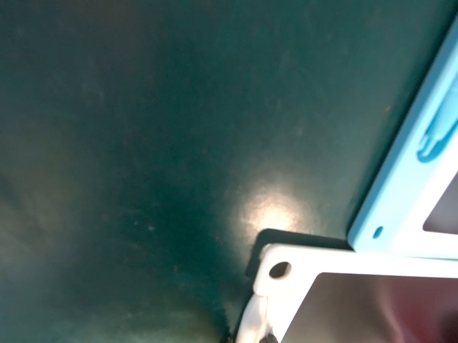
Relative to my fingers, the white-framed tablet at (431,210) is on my right.
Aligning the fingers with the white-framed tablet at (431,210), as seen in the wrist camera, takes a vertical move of 1.9 inches up.
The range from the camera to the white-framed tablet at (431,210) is 3.1 inches.
